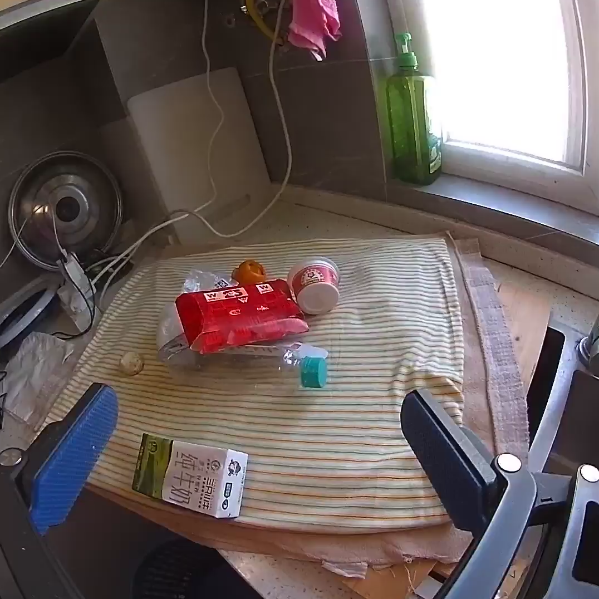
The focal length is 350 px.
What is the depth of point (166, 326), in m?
0.473
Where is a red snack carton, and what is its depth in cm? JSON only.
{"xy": [218, 320], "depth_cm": 38.2}
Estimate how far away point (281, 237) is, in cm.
69.7
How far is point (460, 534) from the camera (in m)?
0.193
